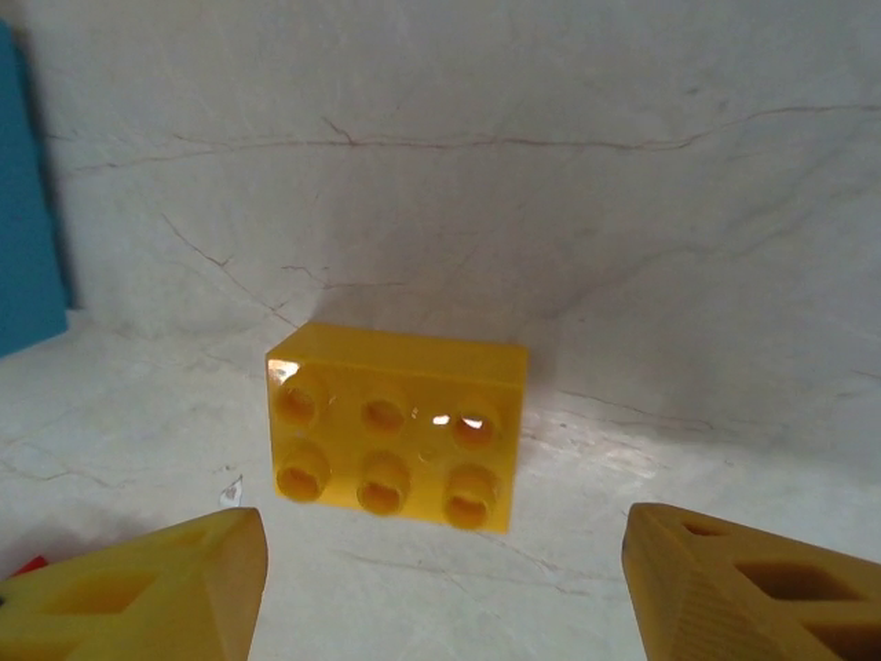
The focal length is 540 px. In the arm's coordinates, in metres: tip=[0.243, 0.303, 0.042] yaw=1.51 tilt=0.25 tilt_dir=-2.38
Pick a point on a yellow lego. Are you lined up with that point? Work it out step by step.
Yellow lego: pixel (395, 427)
Going straight down, the gripper lands at: (449, 510)
Gap right in the image ≈ -0.010 m
Gap up in the image ≈ 0.015 m
Image right, in the arm's axes = (cos(yaw), sin(yaw)) = (cos(1.51), sin(1.51)) = (0.061, 0.998)
Image up, in the arm's axes = (-sin(yaw), cos(yaw)) = (-0.998, 0.061)
Move = gap right × image right + gap up × image up = -0.010 × (0.061, 0.998) + 0.015 × (-0.998, 0.061) = (-0.016, -0.009) m
Goal = tip + move = (0.243, 0.303) + (-0.016, -0.009) = (0.227, 0.294) m
Length of the move = √((-0.016)² + (-0.009)²) = 0.018 m
Lined up (within 0.02 m)? 0.018 < 0.02, so yes
